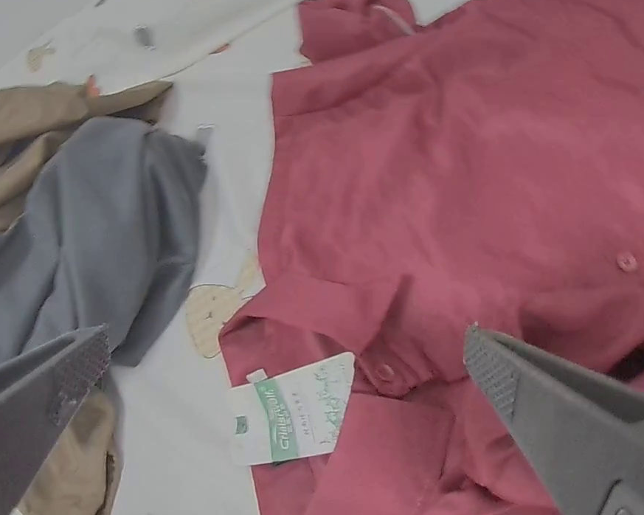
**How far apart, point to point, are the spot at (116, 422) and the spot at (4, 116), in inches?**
11.5 in

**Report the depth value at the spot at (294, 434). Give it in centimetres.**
21.9 cm

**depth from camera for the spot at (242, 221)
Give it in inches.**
12.0 in

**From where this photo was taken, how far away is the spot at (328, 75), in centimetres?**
27.9 cm

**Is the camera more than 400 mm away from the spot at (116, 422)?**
no

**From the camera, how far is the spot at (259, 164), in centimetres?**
32.2 cm

